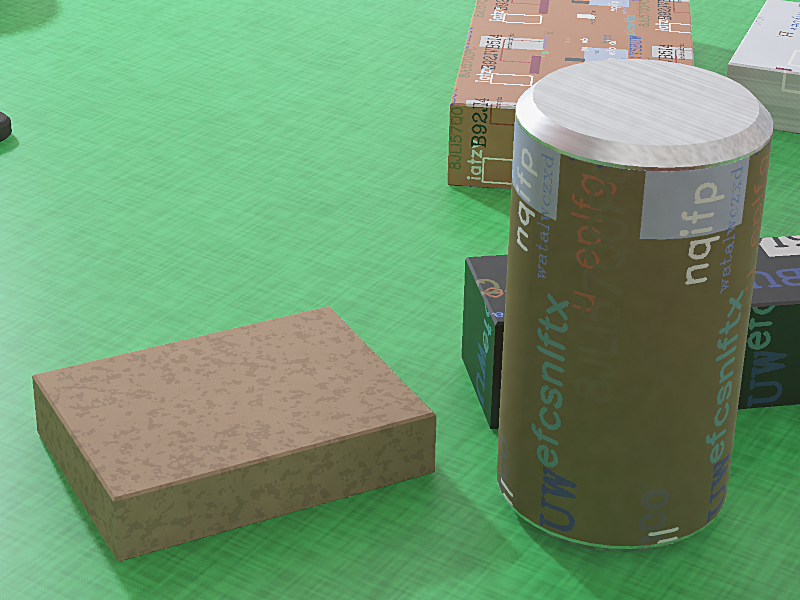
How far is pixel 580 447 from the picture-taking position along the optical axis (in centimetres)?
47.3

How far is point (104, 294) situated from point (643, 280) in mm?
235

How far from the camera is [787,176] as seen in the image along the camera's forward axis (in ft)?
2.330

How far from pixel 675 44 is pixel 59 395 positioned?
0.336 m

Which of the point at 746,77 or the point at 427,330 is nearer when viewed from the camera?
the point at 427,330

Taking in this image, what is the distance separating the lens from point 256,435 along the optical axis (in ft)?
1.640

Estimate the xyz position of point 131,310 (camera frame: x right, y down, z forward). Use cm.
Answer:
(-9.1, 0.4, 60.5)

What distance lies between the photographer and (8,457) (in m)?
0.526

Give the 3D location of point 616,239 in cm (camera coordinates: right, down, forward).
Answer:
(5.4, -1.5, 44.1)

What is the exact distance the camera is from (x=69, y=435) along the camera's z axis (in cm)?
50.1

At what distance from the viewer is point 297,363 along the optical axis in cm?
53.5

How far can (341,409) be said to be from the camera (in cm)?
51.3

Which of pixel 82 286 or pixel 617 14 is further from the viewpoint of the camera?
pixel 617 14

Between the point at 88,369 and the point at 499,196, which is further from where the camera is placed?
the point at 499,196

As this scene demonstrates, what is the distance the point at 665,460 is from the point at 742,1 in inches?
18.68

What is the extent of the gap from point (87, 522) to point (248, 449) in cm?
5.0

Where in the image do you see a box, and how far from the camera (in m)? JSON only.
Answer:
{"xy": [230, 429], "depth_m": 0.502}

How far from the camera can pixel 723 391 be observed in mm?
473
